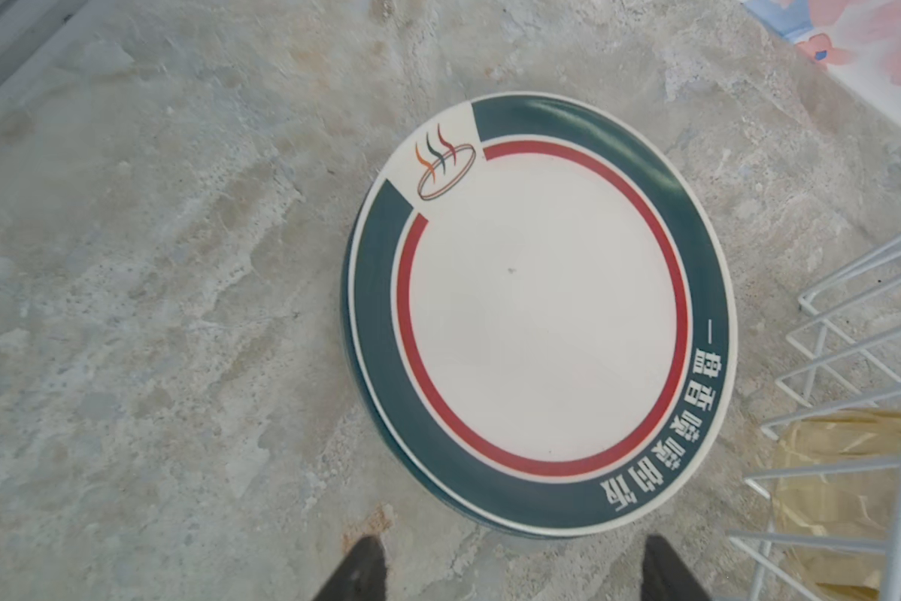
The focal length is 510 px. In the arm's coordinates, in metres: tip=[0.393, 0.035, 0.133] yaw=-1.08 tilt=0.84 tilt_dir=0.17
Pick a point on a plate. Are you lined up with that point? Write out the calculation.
Plate: at (541, 301)
Spot straight below the gripper: (405, 508)
Offset right in the image ≈ 0.055 m
Offset up in the image ≈ 0.081 m
Image right, in the arm's axes = (cos(yaw), sin(yaw)) = (cos(-1.08), sin(-1.08)) = (0.471, -0.882)
Image up, in the arm's axes = (-sin(yaw), cos(yaw)) = (0.882, 0.471)
Move = offset right × image right + offset up × image up = 0.055 × (0.471, -0.882) + 0.081 × (0.882, 0.471) = (0.097, -0.010) m
New position = tip + move = (0.393, 0.035) + (0.097, -0.010) = (0.490, 0.025) m
Distance to move = √(0.097² + (-0.010)²) = 0.098 m
Lined up (within 0.02 m)? 0.098 ≥ 0.02, so no
